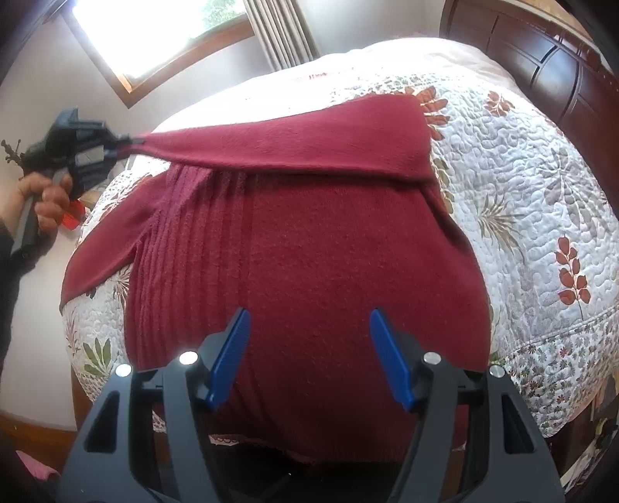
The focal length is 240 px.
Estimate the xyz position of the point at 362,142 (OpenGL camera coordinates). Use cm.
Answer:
(6.0, 12.9, -25.0)

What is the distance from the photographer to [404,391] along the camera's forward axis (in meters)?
0.069

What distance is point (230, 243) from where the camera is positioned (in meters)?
0.225

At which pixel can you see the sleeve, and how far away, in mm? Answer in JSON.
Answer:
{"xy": [293, 142], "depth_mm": 259}

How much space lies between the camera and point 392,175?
0.758 feet

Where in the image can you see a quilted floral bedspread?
[522, 193]

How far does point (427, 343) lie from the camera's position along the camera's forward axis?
0.175 metres

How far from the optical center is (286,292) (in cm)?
19.8

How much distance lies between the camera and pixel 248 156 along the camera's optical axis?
250 mm

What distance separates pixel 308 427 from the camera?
0.183 meters

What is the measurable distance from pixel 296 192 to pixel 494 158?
32.0 centimetres

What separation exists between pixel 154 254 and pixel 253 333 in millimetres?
185

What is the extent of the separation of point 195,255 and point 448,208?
0.312 m

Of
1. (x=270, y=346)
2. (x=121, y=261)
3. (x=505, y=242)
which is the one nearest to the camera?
(x=270, y=346)

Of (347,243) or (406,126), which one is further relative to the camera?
(406,126)

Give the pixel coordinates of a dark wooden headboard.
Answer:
(542, 58)

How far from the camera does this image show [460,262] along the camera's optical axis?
20.1cm

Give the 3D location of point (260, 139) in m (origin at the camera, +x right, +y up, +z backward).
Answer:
(-0.062, 0.140, -0.263)

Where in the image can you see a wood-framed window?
(154, 39)

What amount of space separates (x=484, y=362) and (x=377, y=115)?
32.5 cm

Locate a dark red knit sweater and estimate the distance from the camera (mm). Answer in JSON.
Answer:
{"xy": [329, 263], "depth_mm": 203}
